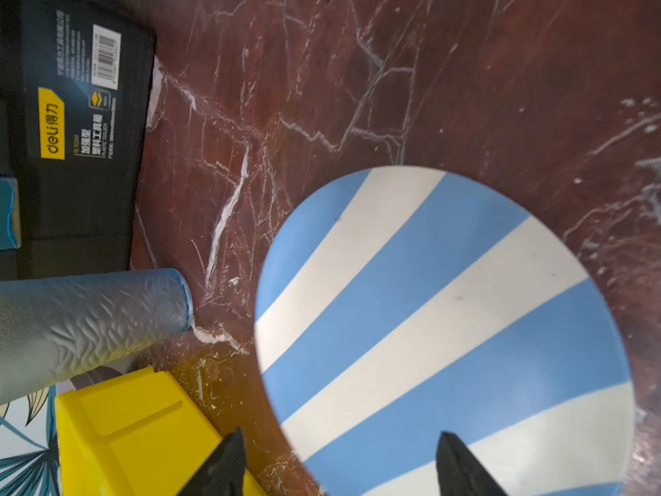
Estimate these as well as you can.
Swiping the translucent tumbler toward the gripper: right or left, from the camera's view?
right
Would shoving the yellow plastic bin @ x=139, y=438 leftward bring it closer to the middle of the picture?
no
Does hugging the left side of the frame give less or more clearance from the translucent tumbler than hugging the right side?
less
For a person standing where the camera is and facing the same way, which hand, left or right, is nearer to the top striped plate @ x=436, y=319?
right
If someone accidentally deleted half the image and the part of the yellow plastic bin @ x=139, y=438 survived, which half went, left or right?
right
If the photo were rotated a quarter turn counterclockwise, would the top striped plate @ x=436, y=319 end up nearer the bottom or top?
top
